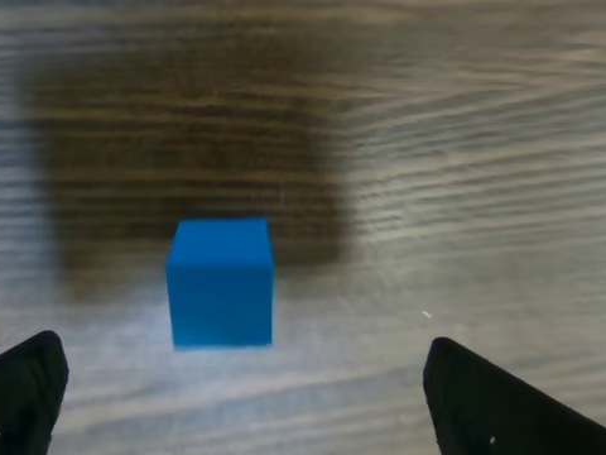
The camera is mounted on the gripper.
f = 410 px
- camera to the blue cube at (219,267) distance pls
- The blue cube at (219,267) sits 9.8 cm from the camera.
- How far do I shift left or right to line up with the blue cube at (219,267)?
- Centering the tool tip on the blue cube at (219,267) calls for a sideways translation of 0.8 cm left.
